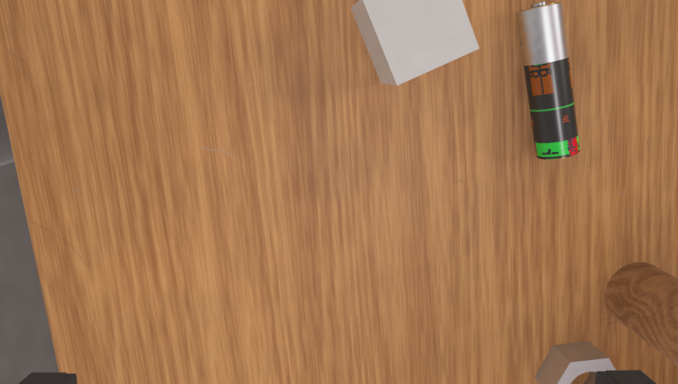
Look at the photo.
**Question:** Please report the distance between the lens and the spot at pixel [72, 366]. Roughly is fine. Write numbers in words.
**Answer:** twenty centimetres

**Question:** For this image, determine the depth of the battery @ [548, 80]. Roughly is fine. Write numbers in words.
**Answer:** eighteen centimetres

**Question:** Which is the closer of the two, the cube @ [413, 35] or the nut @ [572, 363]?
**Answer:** the cube

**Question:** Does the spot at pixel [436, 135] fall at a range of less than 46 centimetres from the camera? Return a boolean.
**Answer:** true

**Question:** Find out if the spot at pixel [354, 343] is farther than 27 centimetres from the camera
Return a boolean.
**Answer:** false

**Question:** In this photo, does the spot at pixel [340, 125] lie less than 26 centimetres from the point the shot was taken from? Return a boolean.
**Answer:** true

